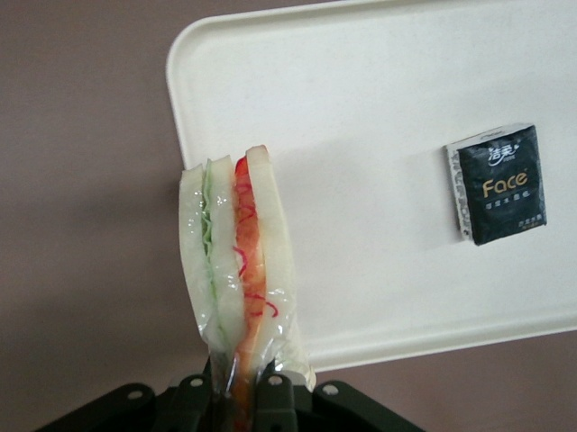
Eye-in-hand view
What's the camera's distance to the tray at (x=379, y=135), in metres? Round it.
0.25 metres.
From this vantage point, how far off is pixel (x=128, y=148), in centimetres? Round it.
24 centimetres.
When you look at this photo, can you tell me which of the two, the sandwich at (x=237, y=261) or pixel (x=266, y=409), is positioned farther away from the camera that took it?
The sandwich at (x=237, y=261).
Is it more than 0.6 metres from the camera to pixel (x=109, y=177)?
No.
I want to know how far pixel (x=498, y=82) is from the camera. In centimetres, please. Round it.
25 centimetres.
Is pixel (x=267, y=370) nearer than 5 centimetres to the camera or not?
No.
